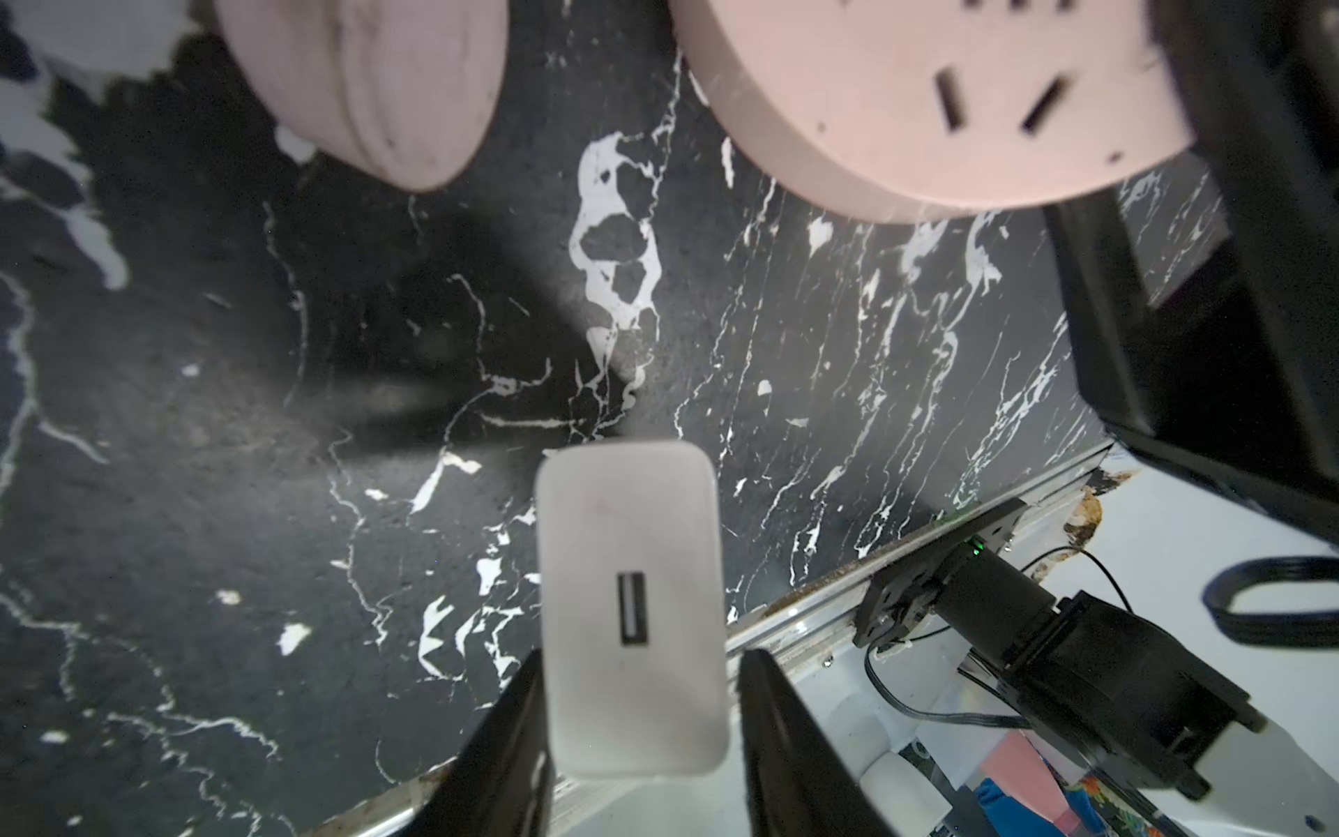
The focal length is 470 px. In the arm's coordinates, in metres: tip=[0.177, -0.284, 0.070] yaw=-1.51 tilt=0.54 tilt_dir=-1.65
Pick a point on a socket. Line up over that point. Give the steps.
Socket: pixel (935, 109)
Going straight down, the gripper lands at: (655, 674)
Offset right in the image ≈ 0.042 m
Offset up in the image ≈ 0.093 m
Image right, in the arm's axes = (cos(yaw), sin(yaw)) = (cos(-1.51), sin(-1.51)) = (0.061, -0.998)
Image up, in the arm's axes = (-sin(yaw), cos(yaw)) = (0.998, 0.061)
Move = offset right * image right + offset up * image up = 0.042 * (0.061, -0.998) + 0.093 * (0.998, 0.061) = (0.095, -0.036) m
New position = tip + move = (0.177, -0.284) + (0.095, -0.036) = (0.272, -0.320) m
Distance to move = sqrt(0.095^2 + (-0.036)^2) = 0.102 m
Lined up before moving (within 0.02 m)? 0.102 >= 0.02, so no
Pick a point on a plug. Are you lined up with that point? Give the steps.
Plug: pixel (630, 581)
Going straight down, the gripper lands at: (655, 674)
Offset right in the image ≈ -0.004 m
Offset up in the image ≈ 0.027 m
Image right, in the arm's axes = (cos(yaw), sin(yaw)) = (cos(-1.51), sin(-1.51)) = (0.061, -0.998)
Image up, in the arm's axes = (-sin(yaw), cos(yaw)) = (0.998, 0.061)
Move = offset right * image right + offset up * image up = -0.004 * (0.061, -0.998) + 0.027 * (0.998, 0.061) = (0.027, 0.006) m
New position = tip + move = (0.177, -0.284) + (0.027, 0.006) = (0.204, -0.278) m
Distance to move = sqrt(0.027^2 + 0.006^2) = 0.028 m
Lined up (within 0.02 m)? 0.028 >= 0.02, so no
